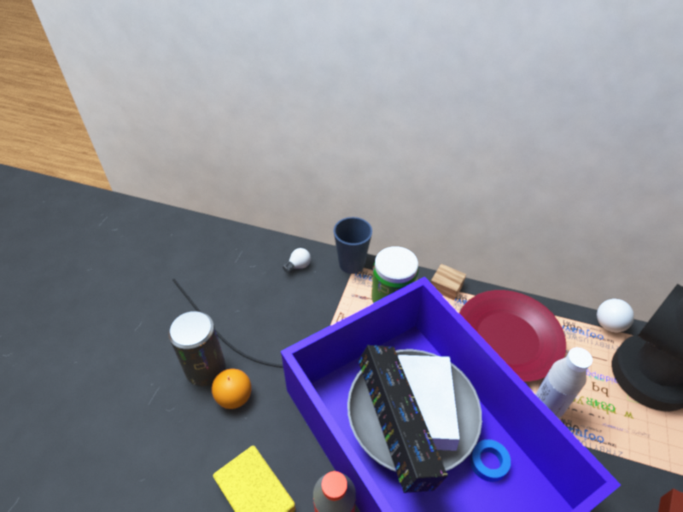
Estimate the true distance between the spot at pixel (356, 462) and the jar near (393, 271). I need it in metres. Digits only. 0.327
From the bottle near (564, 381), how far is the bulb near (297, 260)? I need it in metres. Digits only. 0.497
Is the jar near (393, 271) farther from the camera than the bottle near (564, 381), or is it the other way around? jar
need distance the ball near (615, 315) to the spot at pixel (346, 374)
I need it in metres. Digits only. 0.461
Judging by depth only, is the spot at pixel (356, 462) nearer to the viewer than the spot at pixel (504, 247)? Yes.
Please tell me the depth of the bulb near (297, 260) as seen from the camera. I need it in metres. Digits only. 0.986
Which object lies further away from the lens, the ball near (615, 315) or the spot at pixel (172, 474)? ball near (615, 315)
